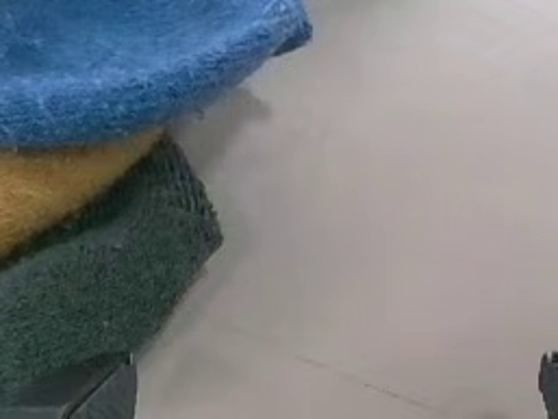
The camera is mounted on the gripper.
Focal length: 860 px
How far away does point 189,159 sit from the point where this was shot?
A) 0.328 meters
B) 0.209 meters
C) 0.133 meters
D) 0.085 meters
C
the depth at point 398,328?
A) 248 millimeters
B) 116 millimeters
B
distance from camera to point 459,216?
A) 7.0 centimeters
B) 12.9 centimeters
B
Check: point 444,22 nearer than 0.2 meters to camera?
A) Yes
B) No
A
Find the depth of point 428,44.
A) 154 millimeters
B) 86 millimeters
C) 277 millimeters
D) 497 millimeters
A
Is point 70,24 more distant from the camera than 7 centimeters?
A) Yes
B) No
A
